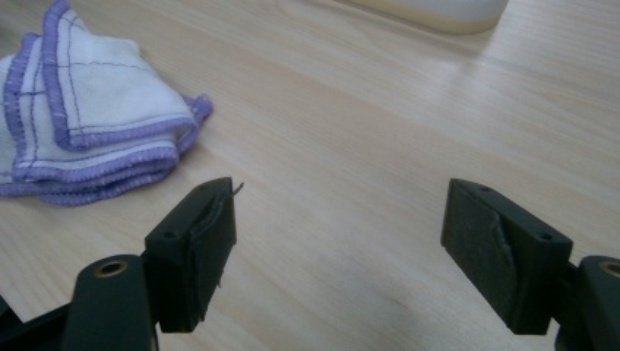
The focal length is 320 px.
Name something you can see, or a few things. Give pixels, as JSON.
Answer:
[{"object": "cloth", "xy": [88, 116]}]

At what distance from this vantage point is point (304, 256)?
0.465ft

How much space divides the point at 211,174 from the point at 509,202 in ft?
0.447

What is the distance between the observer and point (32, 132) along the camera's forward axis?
0.517 ft

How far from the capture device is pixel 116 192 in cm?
16.5

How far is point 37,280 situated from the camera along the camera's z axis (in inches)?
5.71

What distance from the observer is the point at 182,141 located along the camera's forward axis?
17.4 cm

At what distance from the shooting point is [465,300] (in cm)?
12.6

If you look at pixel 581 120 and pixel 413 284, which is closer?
pixel 413 284

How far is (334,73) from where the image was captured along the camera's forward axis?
0.672ft

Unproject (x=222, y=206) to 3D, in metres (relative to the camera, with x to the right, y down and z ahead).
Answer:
(-0.022, 0.008, 0.082)

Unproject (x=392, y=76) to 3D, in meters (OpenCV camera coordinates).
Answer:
(0.052, -0.062, 0.199)

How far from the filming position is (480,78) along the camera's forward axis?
7.60 inches

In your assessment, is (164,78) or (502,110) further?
(164,78)

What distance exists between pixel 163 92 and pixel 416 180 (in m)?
0.144

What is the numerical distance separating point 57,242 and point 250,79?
138mm

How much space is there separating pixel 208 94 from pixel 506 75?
186 millimetres

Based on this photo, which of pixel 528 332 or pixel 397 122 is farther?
pixel 397 122
